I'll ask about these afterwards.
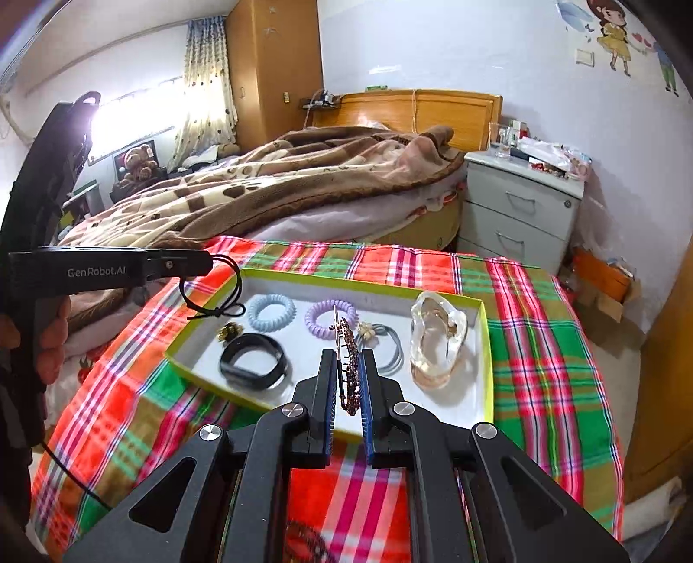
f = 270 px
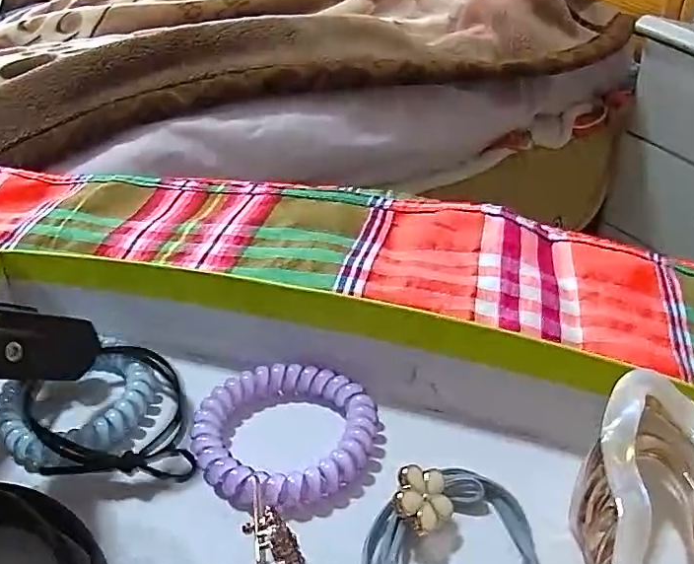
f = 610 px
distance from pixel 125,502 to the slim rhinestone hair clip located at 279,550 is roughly 47 millimeters
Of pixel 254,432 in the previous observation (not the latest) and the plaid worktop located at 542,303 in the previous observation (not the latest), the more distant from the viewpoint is the plaid worktop located at 542,303 in the previous observation (not the latest).
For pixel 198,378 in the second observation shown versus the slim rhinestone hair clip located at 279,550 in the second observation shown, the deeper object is pixel 198,378 in the second observation shown.
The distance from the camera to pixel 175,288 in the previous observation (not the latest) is 330 millimeters.
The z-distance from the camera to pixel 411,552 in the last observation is 138 millimeters.
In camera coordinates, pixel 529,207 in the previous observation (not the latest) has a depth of 625 millimeters.
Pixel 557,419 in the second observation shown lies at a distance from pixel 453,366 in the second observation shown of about 35 millimeters.
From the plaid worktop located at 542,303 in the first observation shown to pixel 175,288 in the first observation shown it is 494 millimeters.
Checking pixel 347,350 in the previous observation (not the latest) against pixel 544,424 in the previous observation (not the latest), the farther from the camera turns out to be pixel 544,424 in the previous observation (not the latest).
